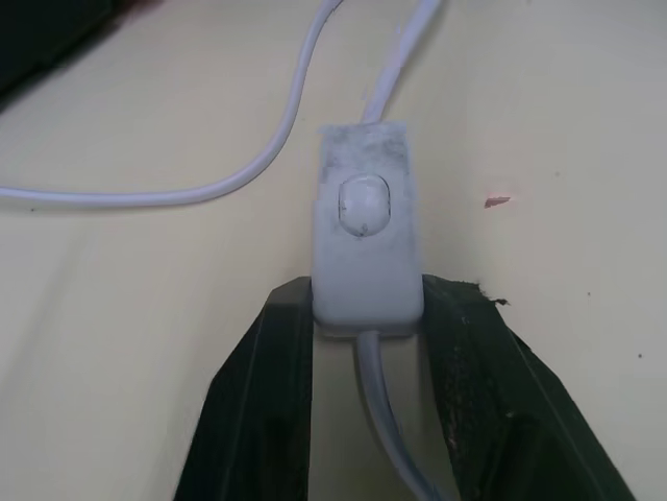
<question>What's the actual width across the switch near (368,224) (millimetres)? Just the number.</question>
<answer>13</answer>
